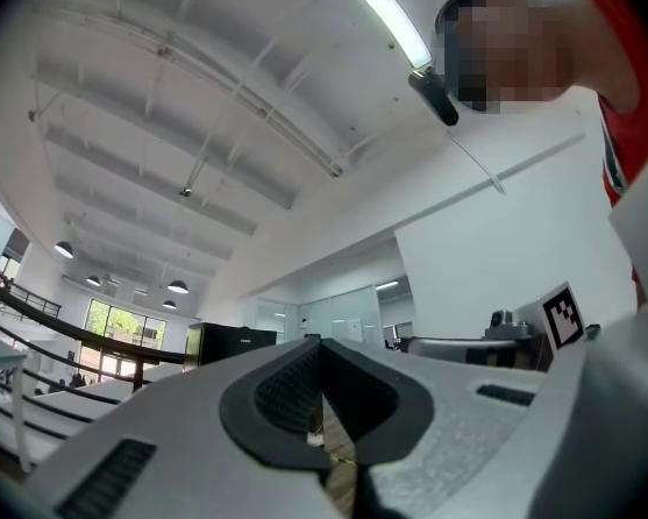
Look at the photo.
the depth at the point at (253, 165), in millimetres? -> 2674mm
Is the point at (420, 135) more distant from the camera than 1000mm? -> Yes
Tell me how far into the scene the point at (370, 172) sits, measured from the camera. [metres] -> 2.194m
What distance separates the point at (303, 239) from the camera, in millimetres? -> 2735mm
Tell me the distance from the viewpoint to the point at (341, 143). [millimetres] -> 2262mm
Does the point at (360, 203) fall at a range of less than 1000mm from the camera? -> No
